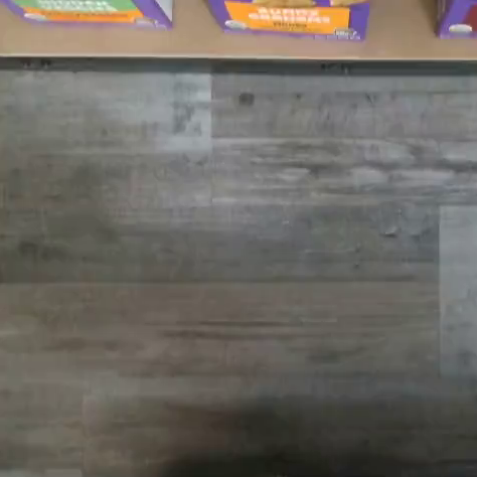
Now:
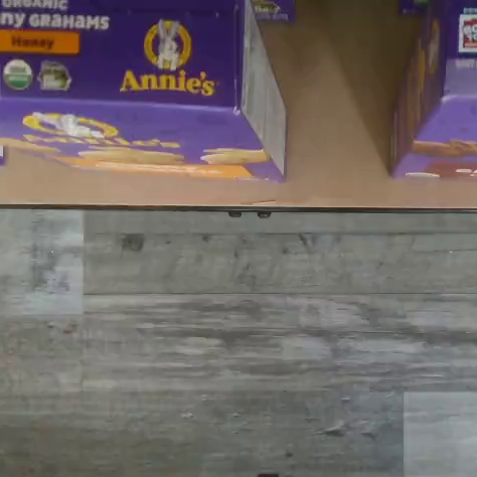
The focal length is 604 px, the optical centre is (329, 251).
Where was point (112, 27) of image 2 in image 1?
out of view
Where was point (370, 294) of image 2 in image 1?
[416, 137]
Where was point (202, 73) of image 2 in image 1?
out of view
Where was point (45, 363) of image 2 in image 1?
[185, 186]
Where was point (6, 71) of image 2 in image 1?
out of view
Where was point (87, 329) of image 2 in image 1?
[214, 161]
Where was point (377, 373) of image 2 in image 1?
[421, 193]
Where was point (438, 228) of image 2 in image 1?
[465, 89]
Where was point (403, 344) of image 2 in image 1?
[439, 172]
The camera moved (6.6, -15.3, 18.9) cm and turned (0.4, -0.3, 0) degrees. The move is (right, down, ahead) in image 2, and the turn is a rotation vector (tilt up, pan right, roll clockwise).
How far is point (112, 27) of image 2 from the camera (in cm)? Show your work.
Match in image 1: out of view, so can't triangulate
Depth: about 20.4 cm
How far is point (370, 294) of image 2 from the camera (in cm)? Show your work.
Match in image 1: (416, 137)
Lens distortion: small
With the camera's turn undone = (416, 137) rotated by (-0.4, 0.3, 0) degrees = (419, 141)
Disparity in y = 141 - 294 = -153 px
Pixels from centre = 141 - 251 = -110 px
Depth = (focal length * move down - pixels from centre * move ahead) / disparity = (604 * (-15.3) - (-110) * 18.9) / (-153) = (-9241.2 - (-2079)) / (-153) = -7162.2 / (-153) = 46.8 cm
